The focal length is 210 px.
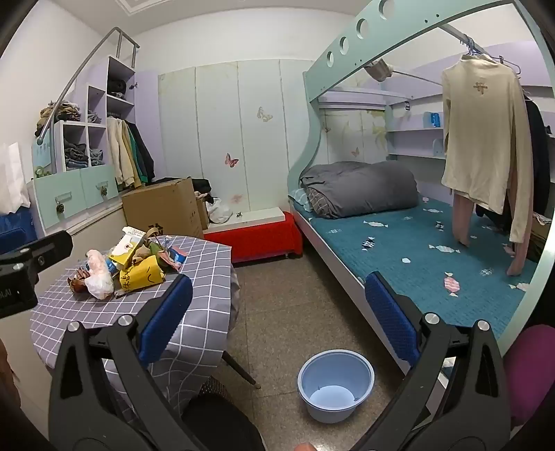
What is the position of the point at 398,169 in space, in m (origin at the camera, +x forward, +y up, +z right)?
(1.437, 0.342, 0.911)

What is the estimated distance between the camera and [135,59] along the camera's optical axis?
1.357 metres

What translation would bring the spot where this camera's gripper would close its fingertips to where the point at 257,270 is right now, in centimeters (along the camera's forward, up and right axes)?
(157.1, -42.4, -17.4)

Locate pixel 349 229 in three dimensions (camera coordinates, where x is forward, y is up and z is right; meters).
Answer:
(1.216, -0.094, 0.417)

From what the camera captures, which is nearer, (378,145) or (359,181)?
(359,181)

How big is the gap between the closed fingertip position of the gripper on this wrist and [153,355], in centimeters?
8.8

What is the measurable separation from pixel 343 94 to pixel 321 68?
0.544 m

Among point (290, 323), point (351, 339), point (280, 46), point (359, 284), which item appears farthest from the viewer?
point (280, 46)

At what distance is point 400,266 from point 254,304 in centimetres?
92.0

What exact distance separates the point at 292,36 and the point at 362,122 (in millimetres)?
1152

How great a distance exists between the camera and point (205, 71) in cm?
157.1

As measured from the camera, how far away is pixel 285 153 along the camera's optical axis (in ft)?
6.261

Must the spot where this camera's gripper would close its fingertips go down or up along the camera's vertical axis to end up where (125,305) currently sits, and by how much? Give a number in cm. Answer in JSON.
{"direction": "down", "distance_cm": 13.4}

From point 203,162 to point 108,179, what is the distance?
34.97 inches

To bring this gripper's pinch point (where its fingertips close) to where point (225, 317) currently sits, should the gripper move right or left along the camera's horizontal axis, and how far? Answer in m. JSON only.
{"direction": "left", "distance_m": 0.086}

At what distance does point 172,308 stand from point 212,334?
236mm

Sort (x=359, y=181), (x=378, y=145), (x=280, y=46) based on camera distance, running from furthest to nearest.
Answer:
(x=378, y=145) > (x=280, y=46) > (x=359, y=181)

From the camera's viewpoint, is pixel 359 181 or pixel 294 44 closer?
pixel 359 181

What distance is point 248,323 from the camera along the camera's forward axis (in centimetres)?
112.7

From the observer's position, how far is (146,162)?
143.4 cm

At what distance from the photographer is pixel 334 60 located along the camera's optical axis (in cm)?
108.9

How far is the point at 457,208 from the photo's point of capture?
2.422ft

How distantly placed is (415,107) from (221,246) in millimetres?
2004

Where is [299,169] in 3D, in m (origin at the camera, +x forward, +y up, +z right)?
(1.938, 0.408, 0.184)

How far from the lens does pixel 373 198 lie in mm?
1382

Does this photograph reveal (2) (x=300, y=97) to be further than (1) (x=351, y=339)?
Yes

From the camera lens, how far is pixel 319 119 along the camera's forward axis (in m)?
1.840
